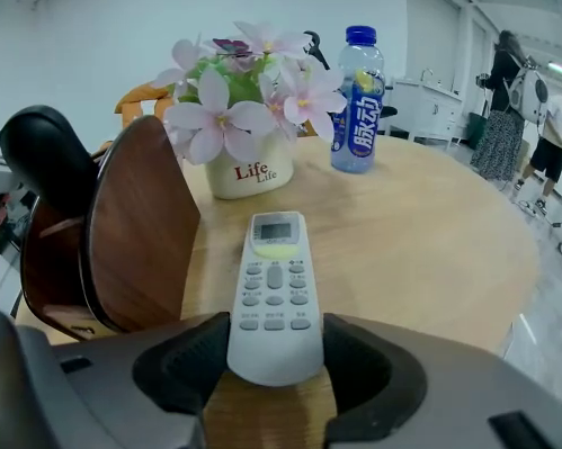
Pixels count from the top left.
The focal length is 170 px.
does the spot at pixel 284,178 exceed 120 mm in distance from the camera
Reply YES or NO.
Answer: YES
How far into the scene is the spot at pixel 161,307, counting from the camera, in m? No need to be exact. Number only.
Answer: 0.09
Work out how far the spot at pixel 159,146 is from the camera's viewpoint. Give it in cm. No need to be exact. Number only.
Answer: 12
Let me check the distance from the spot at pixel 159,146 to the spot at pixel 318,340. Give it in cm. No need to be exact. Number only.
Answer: 18
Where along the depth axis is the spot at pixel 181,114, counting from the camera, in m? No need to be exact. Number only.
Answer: 0.12
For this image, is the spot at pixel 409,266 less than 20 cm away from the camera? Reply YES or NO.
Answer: YES
